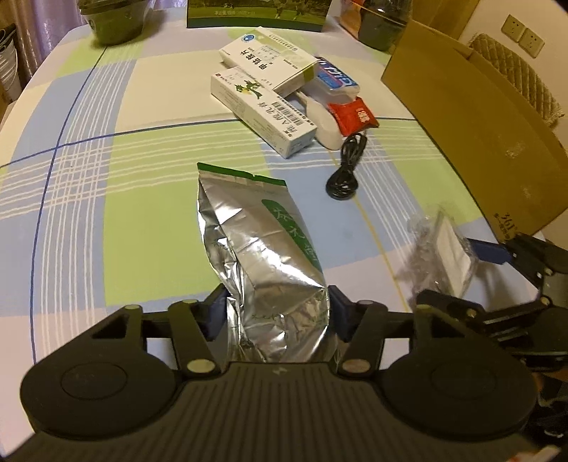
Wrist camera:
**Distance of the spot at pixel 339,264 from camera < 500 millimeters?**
yep

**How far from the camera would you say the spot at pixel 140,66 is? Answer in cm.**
27.6 centimeters

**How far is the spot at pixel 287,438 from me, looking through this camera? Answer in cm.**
3.9 centimeters

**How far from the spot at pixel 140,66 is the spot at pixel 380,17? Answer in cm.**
44.5 centimeters

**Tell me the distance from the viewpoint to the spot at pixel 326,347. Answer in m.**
0.119 meters

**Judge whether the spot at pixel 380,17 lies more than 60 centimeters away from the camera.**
nope

